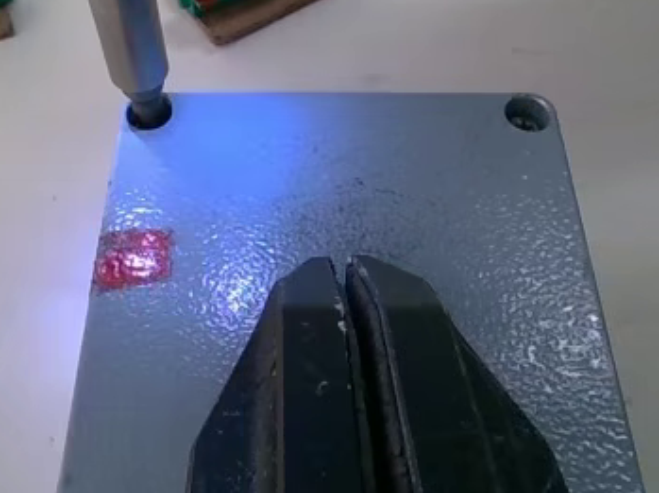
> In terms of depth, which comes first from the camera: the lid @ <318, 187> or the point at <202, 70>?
It looks like the lid @ <318, 187> is nearer.
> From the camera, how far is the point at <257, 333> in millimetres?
Estimated at 91mm.
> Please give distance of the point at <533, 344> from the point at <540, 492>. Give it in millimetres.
It's about 39mm.
